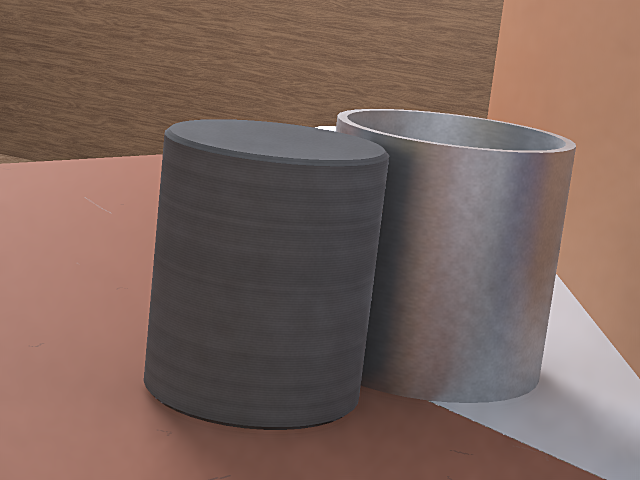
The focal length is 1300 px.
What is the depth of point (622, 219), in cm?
46.8
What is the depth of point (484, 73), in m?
3.754
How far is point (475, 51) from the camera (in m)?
3.754
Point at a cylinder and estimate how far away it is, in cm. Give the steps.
Position in the image: (263, 272)
Endpoints: (153, 264), (372, 286)
Size in pixels = √((372 - 153)² + (286 - 264)²) = 220 px
True size ≈ 6.0 cm
Depth = focal length · true size / size in pixels = 1300 · 6.0 / 220 = 35.5 cm
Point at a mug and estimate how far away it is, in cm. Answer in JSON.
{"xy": [462, 253], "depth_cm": 37.5}
